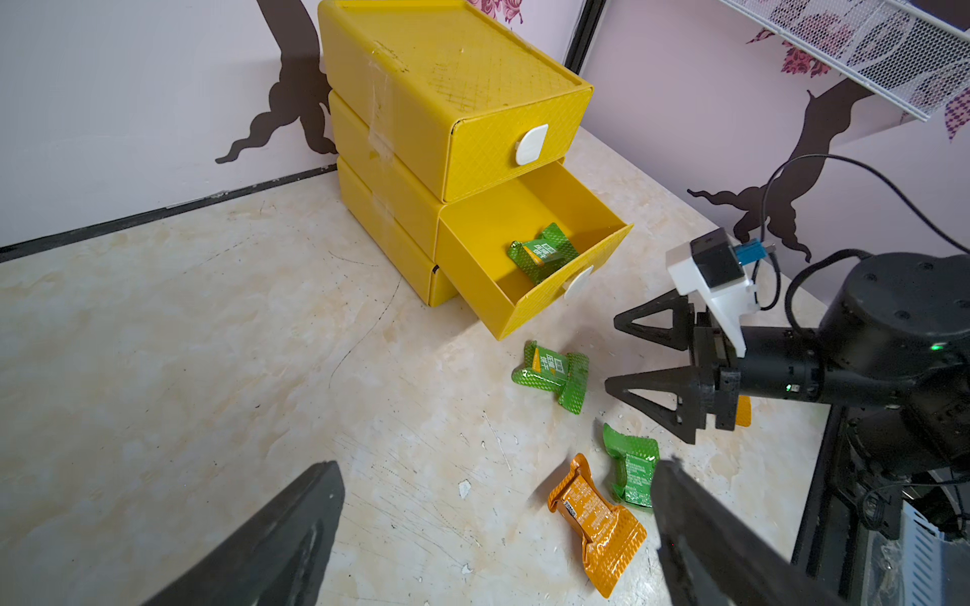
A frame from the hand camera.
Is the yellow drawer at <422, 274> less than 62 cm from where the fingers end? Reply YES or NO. YES
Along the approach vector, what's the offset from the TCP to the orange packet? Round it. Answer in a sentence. To be level with the orange packet, the gripper must still advance 12 cm.
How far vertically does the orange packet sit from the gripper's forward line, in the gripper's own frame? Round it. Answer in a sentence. In the gripper frame, the orange packet's up/down displacement from the approach line is 22 cm down.
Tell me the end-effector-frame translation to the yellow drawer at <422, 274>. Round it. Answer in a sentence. The gripper should go 7 cm left, 6 cm down and 28 cm forward.
